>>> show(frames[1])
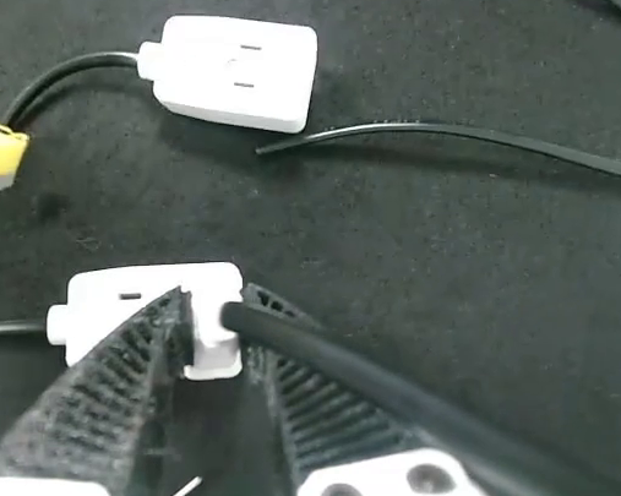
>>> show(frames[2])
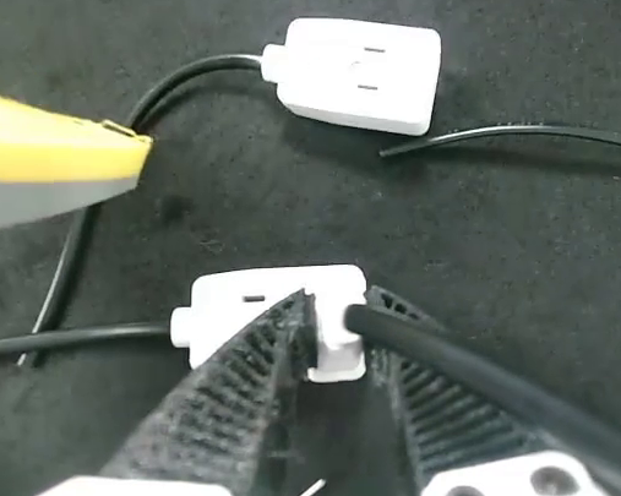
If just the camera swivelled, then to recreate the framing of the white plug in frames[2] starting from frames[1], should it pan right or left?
left
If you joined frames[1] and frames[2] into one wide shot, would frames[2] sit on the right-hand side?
no
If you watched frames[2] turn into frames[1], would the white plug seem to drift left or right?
left
